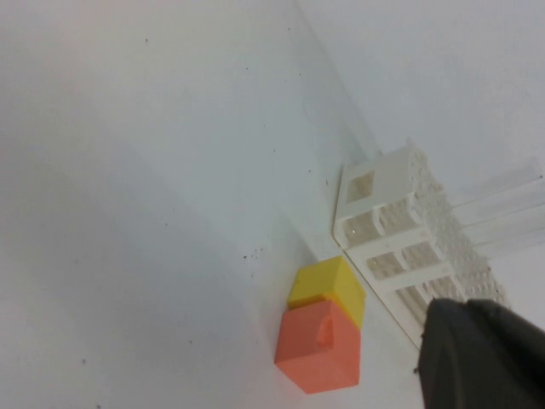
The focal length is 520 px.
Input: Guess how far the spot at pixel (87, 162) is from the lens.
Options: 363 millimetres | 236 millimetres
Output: 236 millimetres
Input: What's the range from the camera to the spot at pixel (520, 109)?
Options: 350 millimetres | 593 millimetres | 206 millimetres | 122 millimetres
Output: 593 millimetres
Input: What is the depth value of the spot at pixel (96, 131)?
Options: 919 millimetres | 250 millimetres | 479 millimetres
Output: 250 millimetres
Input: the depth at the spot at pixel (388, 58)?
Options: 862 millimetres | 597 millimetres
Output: 597 millimetres
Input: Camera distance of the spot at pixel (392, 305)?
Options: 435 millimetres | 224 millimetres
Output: 435 millimetres
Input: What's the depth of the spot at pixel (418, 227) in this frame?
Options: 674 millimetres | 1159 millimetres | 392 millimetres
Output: 392 millimetres
